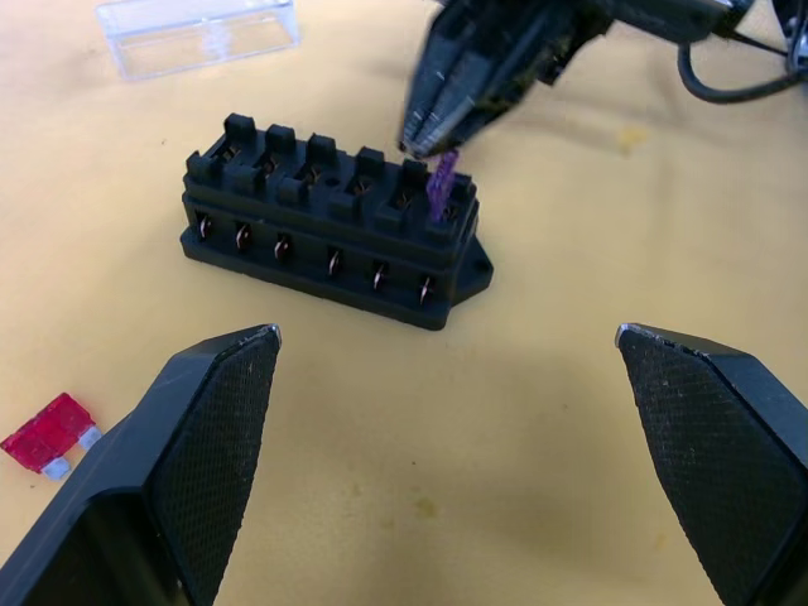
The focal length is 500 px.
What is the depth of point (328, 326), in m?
0.163
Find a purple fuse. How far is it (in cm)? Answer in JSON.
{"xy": [442, 188], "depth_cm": 15.1}
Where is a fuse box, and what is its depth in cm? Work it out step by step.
Position in the image: (330, 231)
Edges: (184, 178), (490, 264)
Size in pixels = sqrt((490 - 184)^2 + (264 - 178)^2) = 318 px
Real size ≈ 10.4 cm
Distance = focal length * real size / size in pixels = 500 * 10.4 / 318 = 16.4 cm
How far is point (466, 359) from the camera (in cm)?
15.5
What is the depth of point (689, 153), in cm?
22.8
